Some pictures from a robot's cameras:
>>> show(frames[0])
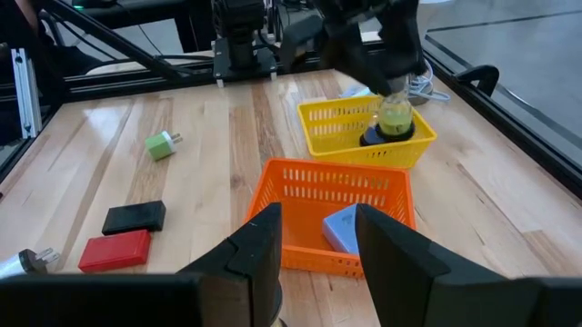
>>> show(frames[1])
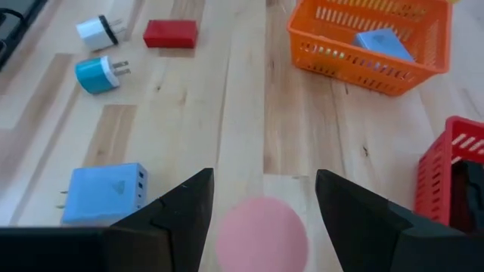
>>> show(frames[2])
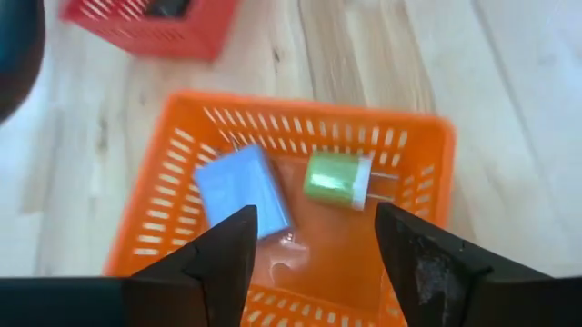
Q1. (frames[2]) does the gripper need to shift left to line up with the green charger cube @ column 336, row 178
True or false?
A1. false

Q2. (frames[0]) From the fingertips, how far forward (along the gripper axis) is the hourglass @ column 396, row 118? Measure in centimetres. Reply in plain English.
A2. That'd be 25.4 cm.

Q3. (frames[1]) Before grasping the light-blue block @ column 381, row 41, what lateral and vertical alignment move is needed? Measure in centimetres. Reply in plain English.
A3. Slide 14.5 cm right and 6.0 cm up.

